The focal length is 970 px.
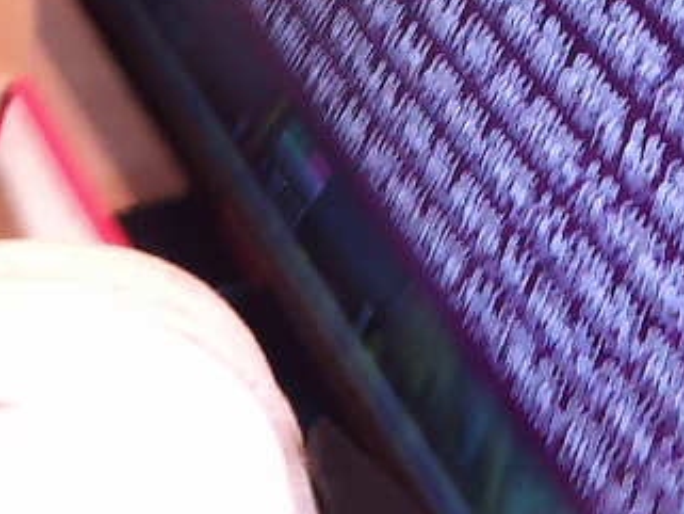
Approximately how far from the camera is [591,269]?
0.848 ft

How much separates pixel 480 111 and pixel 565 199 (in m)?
0.034

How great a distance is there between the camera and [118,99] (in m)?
0.373

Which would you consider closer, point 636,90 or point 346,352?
point 636,90

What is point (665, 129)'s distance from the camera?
0.241 metres

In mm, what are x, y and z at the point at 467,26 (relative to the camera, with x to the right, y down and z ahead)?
(34, -64, 271)

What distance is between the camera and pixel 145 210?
350 mm

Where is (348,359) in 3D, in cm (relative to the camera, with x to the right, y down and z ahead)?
(0.2, 3.4, 32.2)

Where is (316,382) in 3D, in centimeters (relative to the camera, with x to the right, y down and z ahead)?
(-0.9, 4.3, 33.4)

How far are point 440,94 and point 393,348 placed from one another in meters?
0.081

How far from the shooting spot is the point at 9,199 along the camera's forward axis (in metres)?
0.346

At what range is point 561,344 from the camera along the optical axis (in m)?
0.269

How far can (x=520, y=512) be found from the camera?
287 millimetres

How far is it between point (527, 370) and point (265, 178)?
0.113 meters

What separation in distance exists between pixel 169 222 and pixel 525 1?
15.5 centimetres

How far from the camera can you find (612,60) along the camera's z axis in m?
0.246

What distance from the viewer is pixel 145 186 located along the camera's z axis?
355 mm

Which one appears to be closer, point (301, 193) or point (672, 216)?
point (672, 216)

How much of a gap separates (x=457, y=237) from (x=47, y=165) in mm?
146

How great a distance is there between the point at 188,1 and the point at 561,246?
0.167 meters

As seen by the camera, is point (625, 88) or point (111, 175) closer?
point (625, 88)
